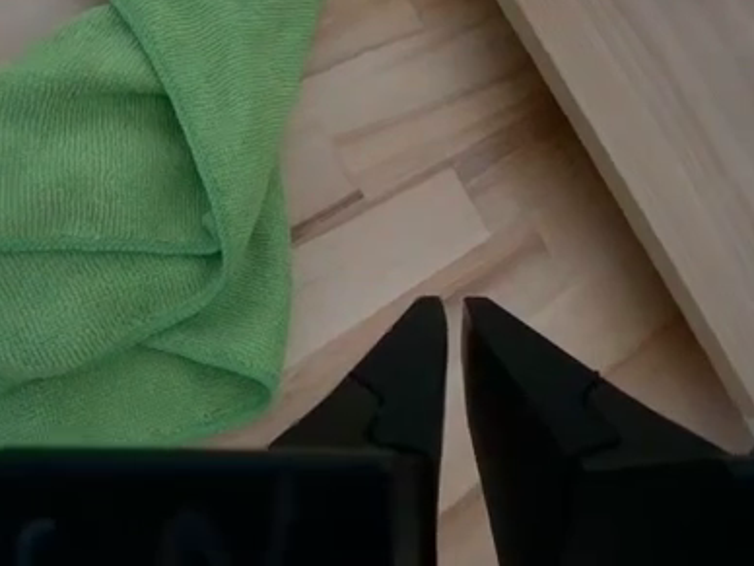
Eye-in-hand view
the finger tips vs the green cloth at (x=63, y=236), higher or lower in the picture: lower
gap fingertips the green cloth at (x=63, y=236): 7.1 inches
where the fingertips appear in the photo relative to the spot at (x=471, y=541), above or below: above
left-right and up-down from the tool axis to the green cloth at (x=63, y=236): 5.2 inches left / 1.1 inches down
